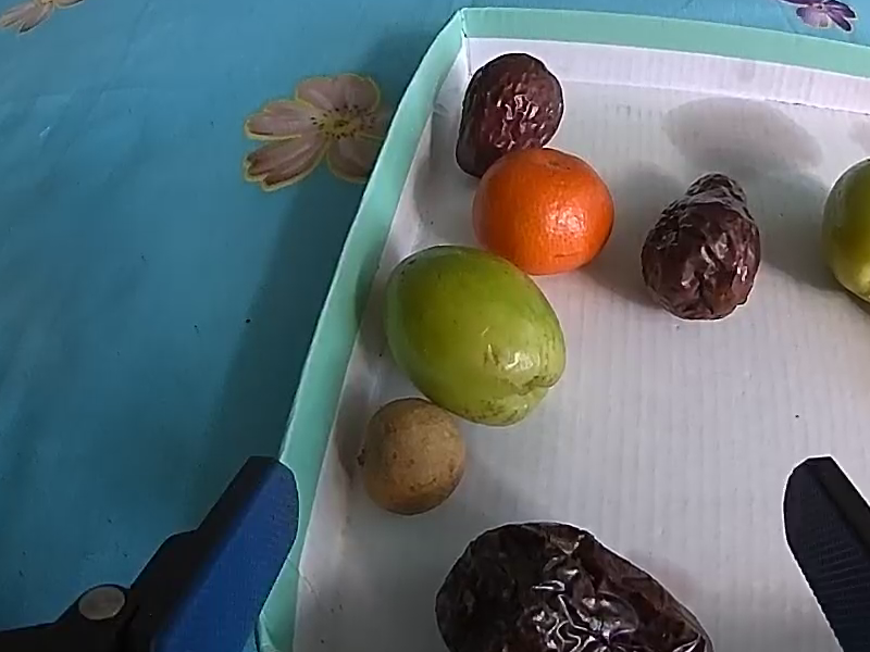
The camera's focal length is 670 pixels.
Laying a cloth over one half of the frame, left or right, which half leaves the part of the tray at (669, 436) covered? Answer: right
Measuring x from the photo's centre, increasing to the left, is the tray at (669, 436)'s horizontal error positive or negative? Answer: negative
